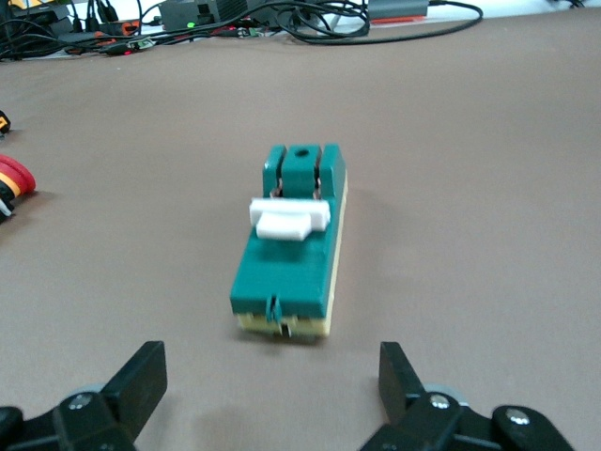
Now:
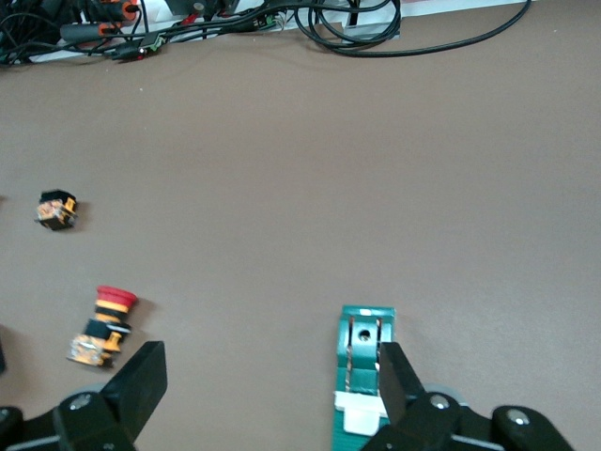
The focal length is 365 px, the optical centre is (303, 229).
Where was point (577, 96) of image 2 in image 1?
[531, 56]
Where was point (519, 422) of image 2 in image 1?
on the gripper
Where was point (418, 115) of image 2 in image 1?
[382, 70]
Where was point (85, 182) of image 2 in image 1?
[29, 119]
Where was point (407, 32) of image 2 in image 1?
[374, 34]
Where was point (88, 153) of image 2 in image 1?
[44, 103]
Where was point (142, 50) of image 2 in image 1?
[129, 45]
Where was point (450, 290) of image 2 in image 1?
[413, 168]
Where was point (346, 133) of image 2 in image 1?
[311, 81]
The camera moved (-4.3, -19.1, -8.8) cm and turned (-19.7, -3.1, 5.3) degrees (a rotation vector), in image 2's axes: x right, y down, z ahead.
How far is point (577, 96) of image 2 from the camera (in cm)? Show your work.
In image 1: (531, 56)
Lens distortion: small
Without the rotation = (531, 56) rotated by (19.7, 3.1, -5.3) degrees = (605, -183)
Shift in y = -183 - 96 = -279 px
Pixels from centre = -183 - 229 = -412 px
Depth = (focal length × move down - pixels from centre × move ahead) / shift = (365 × (-19.1) - (-412) × (-8.8)) / (-279) = (-6971.5 - 3625.6) / (-279) = -10597.1 / (-279) = 38.0 cm
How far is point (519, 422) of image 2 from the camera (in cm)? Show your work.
In image 1: it moves with the camera, so can't triangulate
Estimated depth ≈ 9.3 cm
